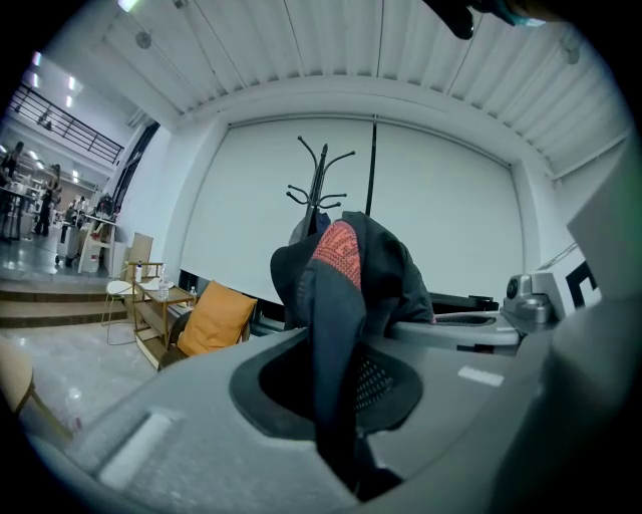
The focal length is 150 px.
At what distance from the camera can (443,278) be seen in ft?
3.094

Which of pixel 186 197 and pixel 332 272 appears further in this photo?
pixel 186 197

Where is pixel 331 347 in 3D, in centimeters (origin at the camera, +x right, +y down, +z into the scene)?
(0.7, 5.9, 8.7)

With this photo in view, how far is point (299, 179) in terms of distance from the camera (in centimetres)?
118.0

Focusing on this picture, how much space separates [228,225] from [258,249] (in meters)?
0.409

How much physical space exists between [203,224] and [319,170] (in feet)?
4.243

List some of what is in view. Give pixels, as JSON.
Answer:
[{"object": "dark garment", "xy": [346, 270]}]

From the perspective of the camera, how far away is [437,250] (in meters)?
0.973

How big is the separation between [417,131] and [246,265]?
206.1cm

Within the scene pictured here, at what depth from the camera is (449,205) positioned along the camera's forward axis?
3.272 feet

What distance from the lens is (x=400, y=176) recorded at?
1.077 m

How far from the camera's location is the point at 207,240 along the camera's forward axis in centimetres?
124.1

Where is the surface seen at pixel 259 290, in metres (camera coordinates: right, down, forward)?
(-0.475, 0.275, 1.103)

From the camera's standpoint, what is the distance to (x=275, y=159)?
1.247m

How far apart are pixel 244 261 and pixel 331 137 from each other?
1362mm

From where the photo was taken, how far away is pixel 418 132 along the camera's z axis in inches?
43.57

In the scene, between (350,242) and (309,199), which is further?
(309,199)

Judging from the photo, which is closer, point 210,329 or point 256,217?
point 210,329
